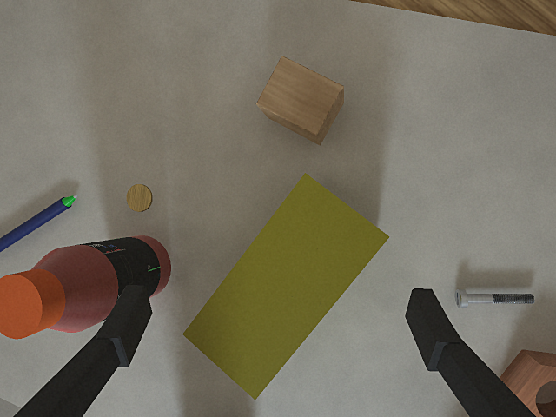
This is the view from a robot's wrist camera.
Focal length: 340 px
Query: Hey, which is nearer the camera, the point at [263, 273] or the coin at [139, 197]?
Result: The point at [263, 273], I think.
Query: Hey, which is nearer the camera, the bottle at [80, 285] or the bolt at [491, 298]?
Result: The bottle, I think.
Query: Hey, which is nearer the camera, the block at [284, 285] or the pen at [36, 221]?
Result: The block, I think.
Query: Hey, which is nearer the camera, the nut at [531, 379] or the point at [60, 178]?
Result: The nut at [531, 379], I think.
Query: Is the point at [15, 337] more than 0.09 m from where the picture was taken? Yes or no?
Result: yes
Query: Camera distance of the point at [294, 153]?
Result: 23.0 cm from the camera.
